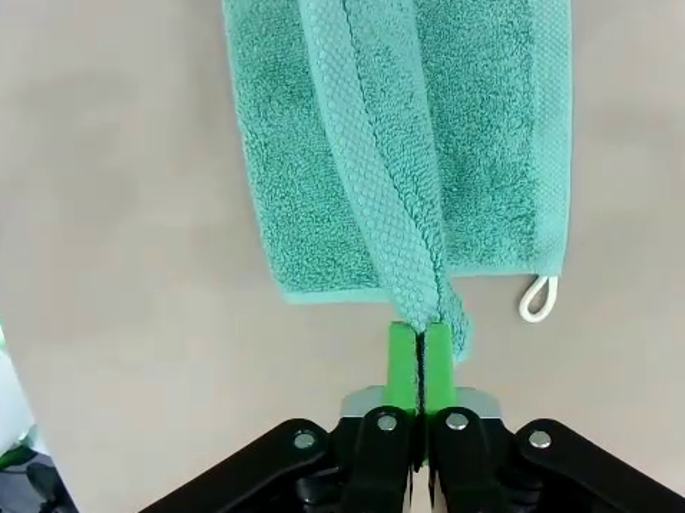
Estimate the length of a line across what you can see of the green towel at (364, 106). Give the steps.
Physical span ≈ 16.7 cm
Edges: (237, 106), (569, 106)
Span in the image = 569 − 237 = 332 px
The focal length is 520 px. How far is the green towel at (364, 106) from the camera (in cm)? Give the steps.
Distance = focal length × physical span ÷ span in the image = 520 × 16.7 ÷ 332 = 26.2 cm
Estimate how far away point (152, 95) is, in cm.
24.8
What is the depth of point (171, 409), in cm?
32.4
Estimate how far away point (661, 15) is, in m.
0.233
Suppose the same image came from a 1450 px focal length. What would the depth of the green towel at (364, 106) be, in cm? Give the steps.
Distance = focal length × physical span ÷ span in the image = 1450 × 16.7 ÷ 332 = 72.9 cm
